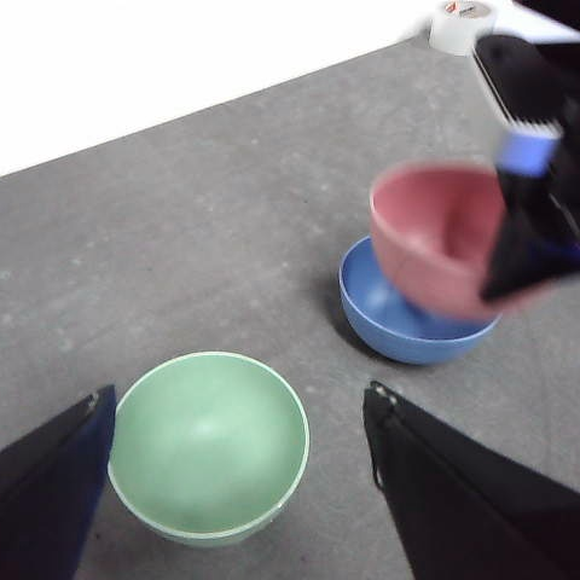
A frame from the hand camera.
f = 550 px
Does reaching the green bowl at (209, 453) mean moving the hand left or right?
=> The green bowl at (209, 453)? left.
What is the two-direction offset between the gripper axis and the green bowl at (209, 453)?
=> It's 2.6 cm left and 21.6 cm down in the gripper's frame.
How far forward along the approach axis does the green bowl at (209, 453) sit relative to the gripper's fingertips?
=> 26.6 cm or so.
